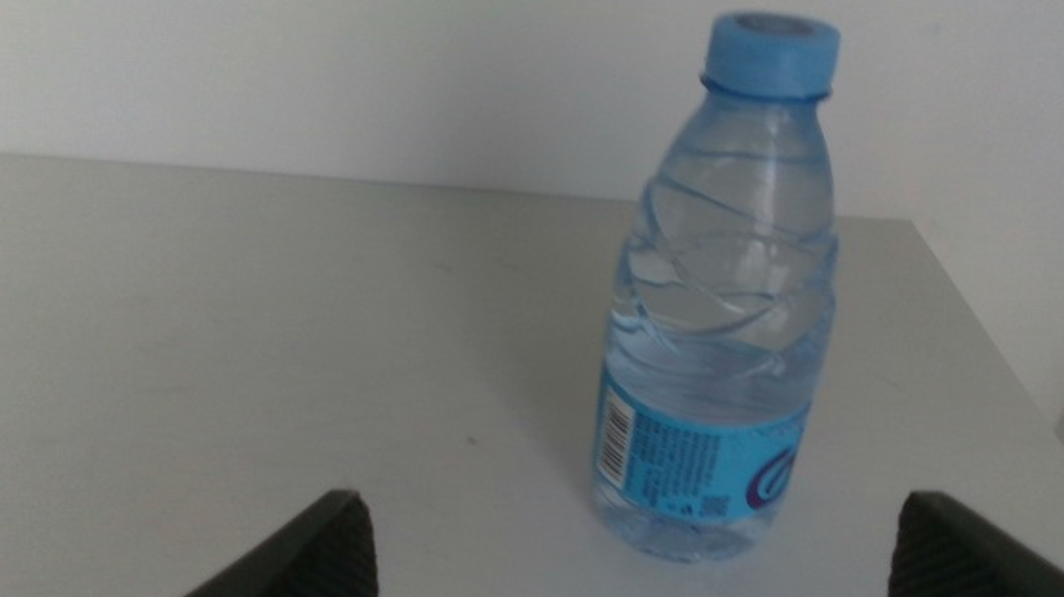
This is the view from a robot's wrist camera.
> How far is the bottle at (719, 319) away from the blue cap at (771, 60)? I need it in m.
0.065m
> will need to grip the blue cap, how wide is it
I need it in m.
0.030m
